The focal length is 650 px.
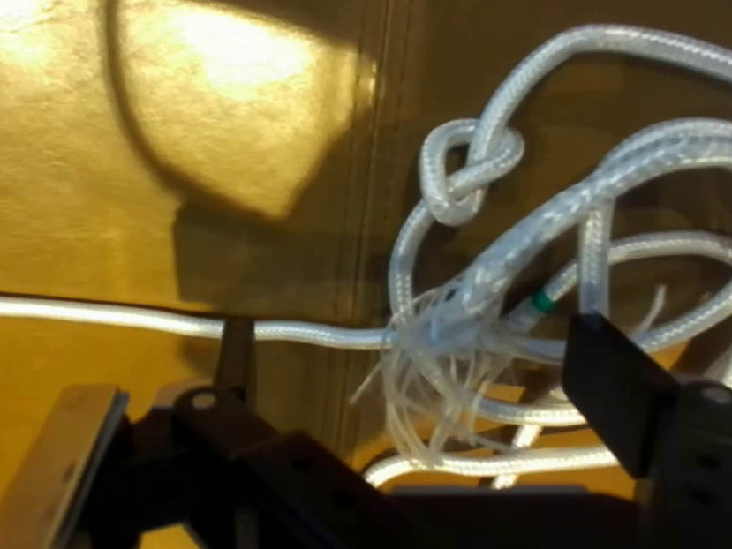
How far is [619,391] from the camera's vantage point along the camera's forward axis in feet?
0.458

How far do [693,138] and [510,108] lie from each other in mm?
42

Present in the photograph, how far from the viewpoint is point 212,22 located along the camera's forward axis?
16.1cm

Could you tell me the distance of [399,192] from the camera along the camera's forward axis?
178 mm

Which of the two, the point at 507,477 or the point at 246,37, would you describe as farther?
the point at 507,477

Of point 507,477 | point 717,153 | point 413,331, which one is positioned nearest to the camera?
point 717,153

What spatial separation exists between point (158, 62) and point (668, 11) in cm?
12.5

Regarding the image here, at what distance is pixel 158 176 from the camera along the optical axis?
0.176 metres

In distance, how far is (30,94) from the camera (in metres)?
0.167

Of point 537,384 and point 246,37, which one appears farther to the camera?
point 537,384

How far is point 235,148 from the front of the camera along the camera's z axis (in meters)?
0.174

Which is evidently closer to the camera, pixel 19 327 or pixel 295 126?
pixel 295 126

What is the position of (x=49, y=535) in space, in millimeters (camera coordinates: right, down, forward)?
(-40, 33, 79)

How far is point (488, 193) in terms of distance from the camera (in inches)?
6.99

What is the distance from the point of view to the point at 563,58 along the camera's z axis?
0.163 meters

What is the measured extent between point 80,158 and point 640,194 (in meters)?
0.151

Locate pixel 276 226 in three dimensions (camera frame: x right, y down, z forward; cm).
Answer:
(-2.5, -1.4, 18.2)

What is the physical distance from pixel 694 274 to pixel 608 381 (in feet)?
0.202

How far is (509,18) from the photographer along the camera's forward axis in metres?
0.162

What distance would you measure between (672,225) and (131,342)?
0.158m

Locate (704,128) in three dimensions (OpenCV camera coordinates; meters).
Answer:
(0.079, -0.034, 0.162)

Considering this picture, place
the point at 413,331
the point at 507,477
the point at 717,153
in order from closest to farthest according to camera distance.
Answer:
the point at 717,153, the point at 413,331, the point at 507,477
